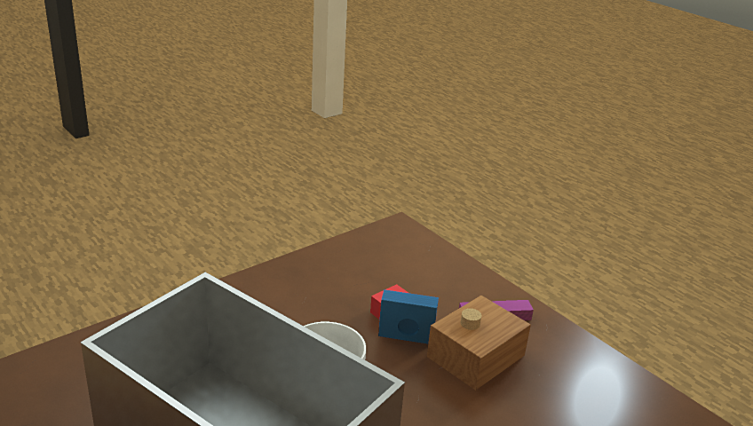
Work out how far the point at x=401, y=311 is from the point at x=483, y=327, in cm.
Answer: 10.0
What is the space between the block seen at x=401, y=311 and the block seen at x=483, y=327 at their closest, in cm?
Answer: 1.1
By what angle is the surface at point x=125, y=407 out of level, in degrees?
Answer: 90
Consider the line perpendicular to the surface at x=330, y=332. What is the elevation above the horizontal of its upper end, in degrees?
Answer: 1
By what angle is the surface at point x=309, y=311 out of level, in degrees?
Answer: 0
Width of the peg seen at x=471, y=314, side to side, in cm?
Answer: 2.4
